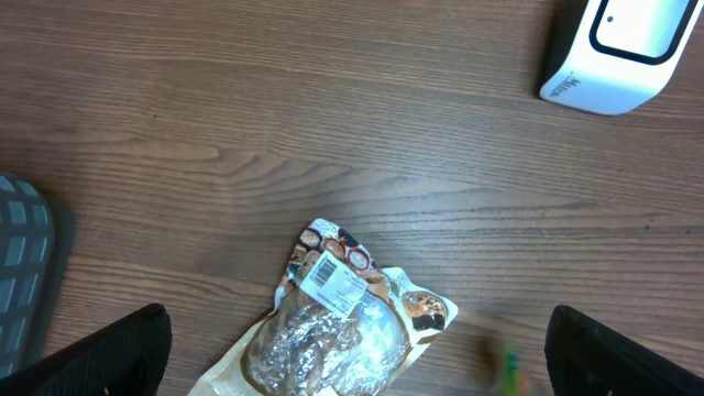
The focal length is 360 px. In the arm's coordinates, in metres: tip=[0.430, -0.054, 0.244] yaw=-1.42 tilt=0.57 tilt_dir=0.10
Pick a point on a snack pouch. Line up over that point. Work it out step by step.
Snack pouch: pixel (353, 323)
Spot straight below the gripper: (345, 265)
Error right in the image ≈ 0.008 m
Error up in the image ≈ -0.049 m
Image right, in the arm's axes = (cos(yaw), sin(yaw)) = (cos(-1.42), sin(-1.42)) = (0.150, -0.989)
Image up, in the arm's axes = (-sin(yaw), cos(yaw)) = (0.989, 0.150)
Move = error right * image right + error up * image up = 0.008 * (0.150, -0.989) + (-0.049) * (0.989, 0.150) = (-0.047, -0.015) m
Goal = tip + move = (0.430, -0.054) + (-0.047, -0.015) = (0.383, -0.069) m
Distance to move = sqrt((-0.047)^2 + (-0.015)^2) = 0.049 m
Lined up before the move (within 0.02 m)? 0.049 >= 0.02, so no
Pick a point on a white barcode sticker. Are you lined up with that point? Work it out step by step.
White barcode sticker: pixel (331, 284)
Spot straight below the gripper: (345, 265)
Error right in the image ≈ -0.012 m
Error up in the image ≈ -0.016 m
Image right, in the arm's axes = (cos(yaw), sin(yaw)) = (cos(-1.42), sin(-1.42)) = (0.150, -0.989)
Image up, in the arm's axes = (-sin(yaw), cos(yaw)) = (0.989, 0.150)
Move = error right * image right + error up * image up = -0.012 * (0.150, -0.989) + (-0.016) * (0.989, 0.150) = (-0.018, 0.009) m
Goal = tip + move = (0.430, -0.054) + (-0.018, 0.009) = (0.412, -0.045) m
Distance to move = sqrt((-0.018)^2 + 0.009^2) = 0.02012 m
Lined up (within 0.02 m)? 0.02012 >= 0.02, so no
